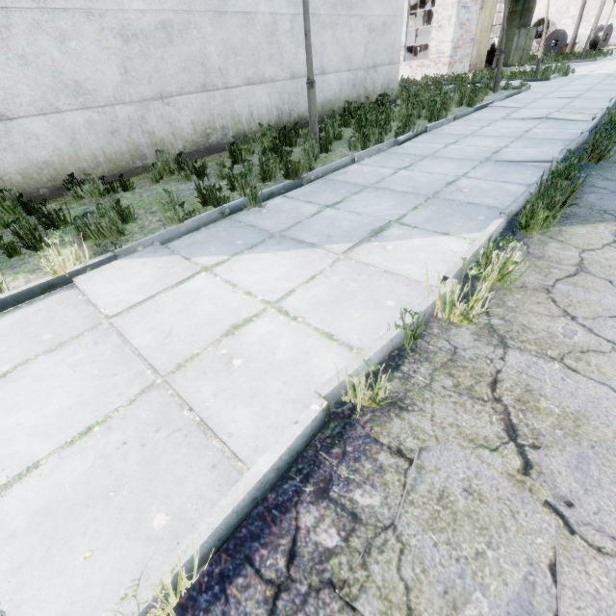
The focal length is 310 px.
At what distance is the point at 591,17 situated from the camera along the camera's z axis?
34.8m

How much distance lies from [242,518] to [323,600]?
0.44m

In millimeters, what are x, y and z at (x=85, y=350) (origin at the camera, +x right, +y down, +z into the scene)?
(-1710, 329, 2363)

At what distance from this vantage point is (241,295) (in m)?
2.77

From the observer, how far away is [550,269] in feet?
8.77

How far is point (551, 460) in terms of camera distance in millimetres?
1383

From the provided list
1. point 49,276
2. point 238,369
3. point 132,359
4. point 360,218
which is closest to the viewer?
point 238,369

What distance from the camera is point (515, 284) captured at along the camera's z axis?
255cm

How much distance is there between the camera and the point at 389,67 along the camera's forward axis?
11.4 metres

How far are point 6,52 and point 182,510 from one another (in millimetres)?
7121

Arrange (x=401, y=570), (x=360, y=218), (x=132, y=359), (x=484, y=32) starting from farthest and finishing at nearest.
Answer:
(x=484, y=32) → (x=360, y=218) → (x=132, y=359) → (x=401, y=570)

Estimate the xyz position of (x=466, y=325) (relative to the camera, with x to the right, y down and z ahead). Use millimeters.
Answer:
(1141, 128, 2219)

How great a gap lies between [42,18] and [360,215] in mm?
5997

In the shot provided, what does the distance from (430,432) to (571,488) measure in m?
0.58

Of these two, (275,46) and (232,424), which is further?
(275,46)

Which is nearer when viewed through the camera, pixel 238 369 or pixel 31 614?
pixel 31 614

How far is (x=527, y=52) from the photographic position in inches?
854

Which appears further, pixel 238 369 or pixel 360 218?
pixel 360 218

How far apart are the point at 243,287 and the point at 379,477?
6.44ft

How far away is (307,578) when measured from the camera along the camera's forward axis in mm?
1204

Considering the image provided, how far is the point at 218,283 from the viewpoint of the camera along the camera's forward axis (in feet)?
9.70

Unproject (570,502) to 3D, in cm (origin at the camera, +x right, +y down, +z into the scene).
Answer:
(110, 82, 129)

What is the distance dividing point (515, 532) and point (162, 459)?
1668mm
